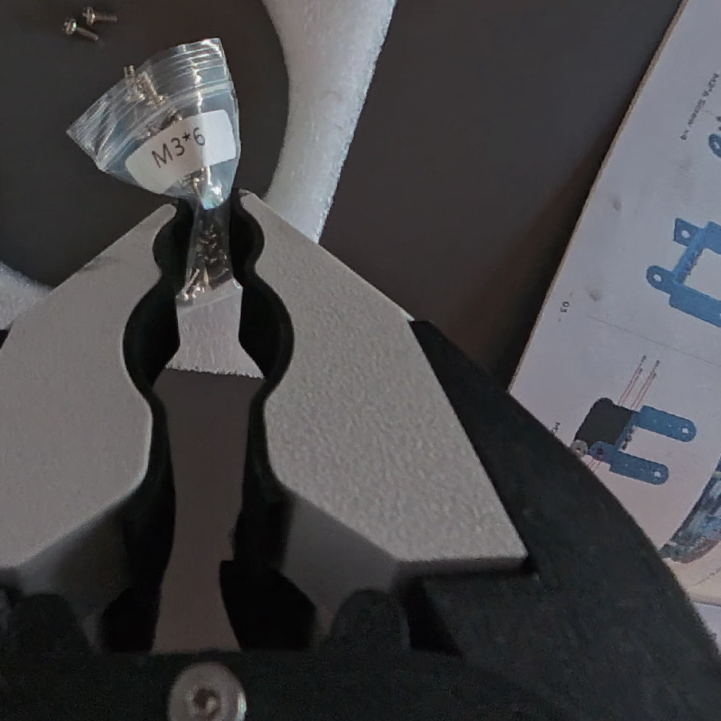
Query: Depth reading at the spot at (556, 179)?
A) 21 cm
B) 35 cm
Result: A
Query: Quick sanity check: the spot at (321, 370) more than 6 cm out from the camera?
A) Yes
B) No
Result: A
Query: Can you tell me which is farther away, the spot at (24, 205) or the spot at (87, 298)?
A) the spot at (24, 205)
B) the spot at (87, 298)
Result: A
